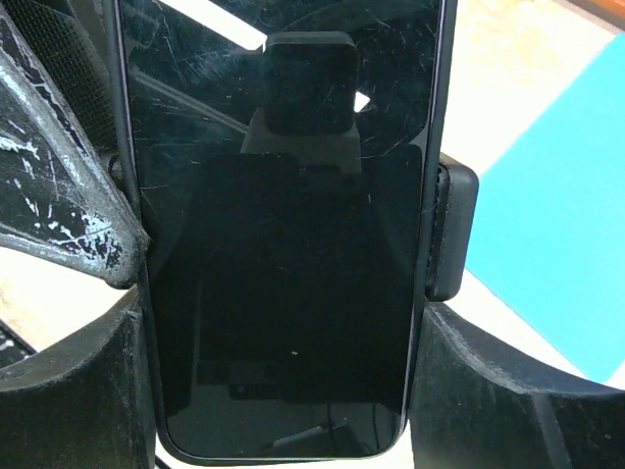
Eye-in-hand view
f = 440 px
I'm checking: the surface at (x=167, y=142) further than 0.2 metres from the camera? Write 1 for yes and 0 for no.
0
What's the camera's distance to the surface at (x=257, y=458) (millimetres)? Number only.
123
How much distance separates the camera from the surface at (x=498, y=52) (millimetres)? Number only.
382
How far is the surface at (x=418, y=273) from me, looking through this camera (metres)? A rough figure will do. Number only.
0.11
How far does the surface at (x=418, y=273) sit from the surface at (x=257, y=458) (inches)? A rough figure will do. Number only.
3
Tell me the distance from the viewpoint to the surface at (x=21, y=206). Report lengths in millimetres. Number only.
100
